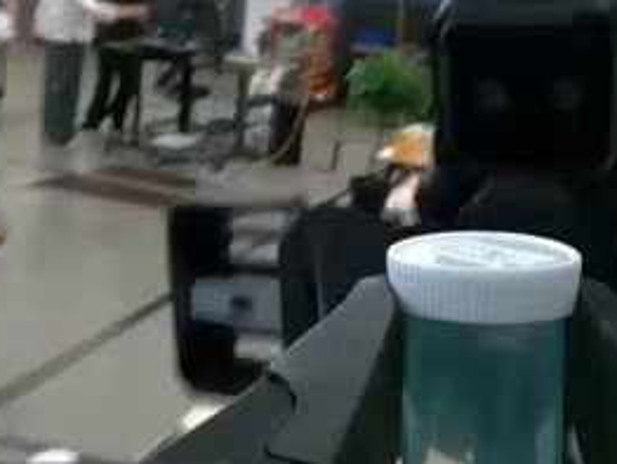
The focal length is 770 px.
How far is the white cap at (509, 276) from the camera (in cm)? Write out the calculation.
Physical size ≈ 2.4 cm
Opposite edges: (389, 276), (578, 276)
Size in pixels = 578 - 389 = 189 px
Distance = focal length × physical size / size in pixels = 770 × 2.4 / 189 = 9.8 cm
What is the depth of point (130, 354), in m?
2.79
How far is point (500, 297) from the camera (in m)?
0.10
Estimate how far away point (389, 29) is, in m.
5.44
